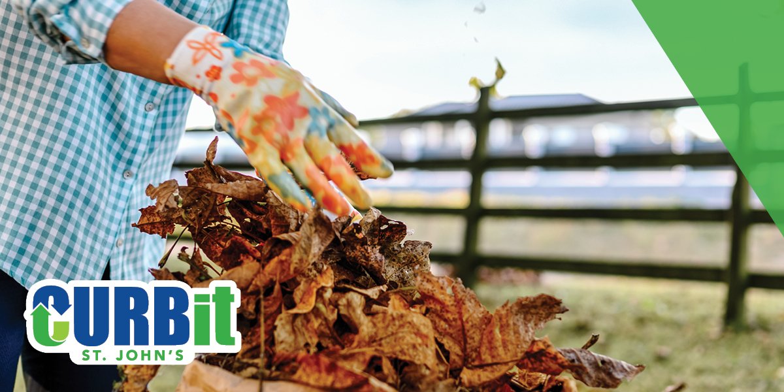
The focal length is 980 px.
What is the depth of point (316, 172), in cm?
103.3
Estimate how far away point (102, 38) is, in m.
1.108
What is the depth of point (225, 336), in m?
1.007
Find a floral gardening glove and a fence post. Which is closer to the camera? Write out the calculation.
Floral gardening glove: at (278, 121), depth ≈ 103.4 cm
Fence post: at (738, 219), depth ≈ 411.7 cm
Compare the depths: 103.4 < 411.7
Closer: floral gardening glove
